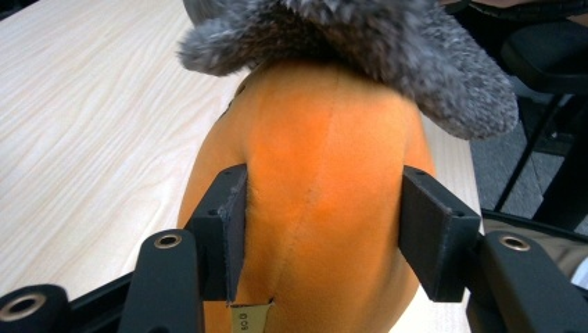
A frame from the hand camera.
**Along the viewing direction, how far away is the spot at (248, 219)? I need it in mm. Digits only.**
88

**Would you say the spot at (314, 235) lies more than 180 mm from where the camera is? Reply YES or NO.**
NO

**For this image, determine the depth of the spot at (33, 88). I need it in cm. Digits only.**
31.7

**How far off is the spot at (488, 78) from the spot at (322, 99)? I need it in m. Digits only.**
0.082

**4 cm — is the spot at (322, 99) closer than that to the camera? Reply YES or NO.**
NO

